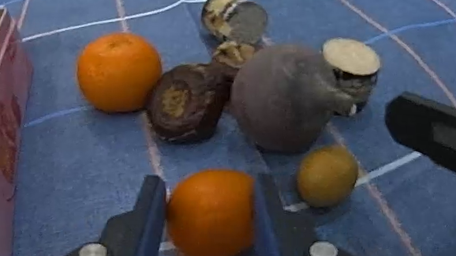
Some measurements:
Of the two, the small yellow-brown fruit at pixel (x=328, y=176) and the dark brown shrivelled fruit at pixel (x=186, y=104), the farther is the dark brown shrivelled fruit.
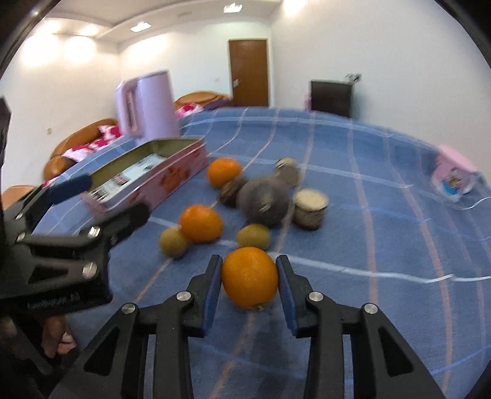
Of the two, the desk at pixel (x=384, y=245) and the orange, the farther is the desk.
